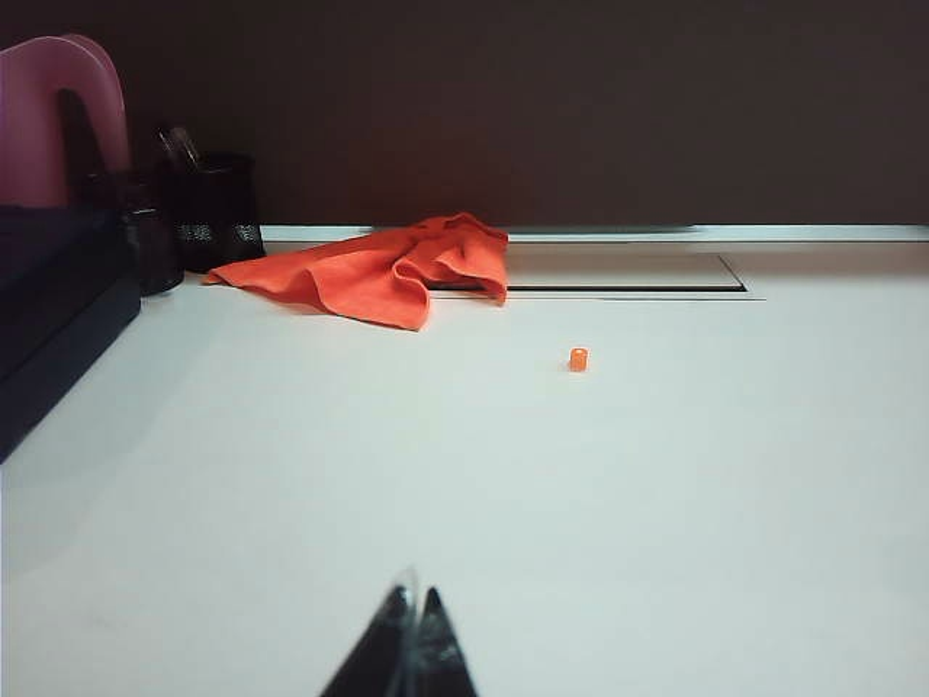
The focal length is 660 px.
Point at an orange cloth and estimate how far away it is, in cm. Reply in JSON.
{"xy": [372, 276], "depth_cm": 59.4}
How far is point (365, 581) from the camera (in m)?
0.302
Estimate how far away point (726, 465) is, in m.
0.373
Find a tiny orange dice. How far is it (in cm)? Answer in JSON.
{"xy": [578, 355], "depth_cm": 46.7}
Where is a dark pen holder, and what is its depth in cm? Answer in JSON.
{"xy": [208, 199], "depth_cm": 62.4}
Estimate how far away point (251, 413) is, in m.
0.426
